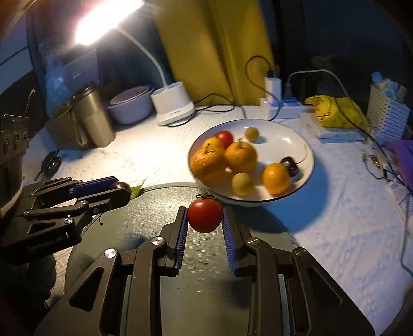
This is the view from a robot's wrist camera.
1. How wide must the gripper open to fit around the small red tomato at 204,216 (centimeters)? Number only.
2.6
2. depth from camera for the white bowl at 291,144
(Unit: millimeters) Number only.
219
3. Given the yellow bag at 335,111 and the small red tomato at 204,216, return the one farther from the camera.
yellow bag
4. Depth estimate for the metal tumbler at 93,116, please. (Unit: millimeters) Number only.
293
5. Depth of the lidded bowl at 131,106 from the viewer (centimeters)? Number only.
35.1
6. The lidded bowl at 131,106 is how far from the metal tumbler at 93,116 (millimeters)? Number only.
103
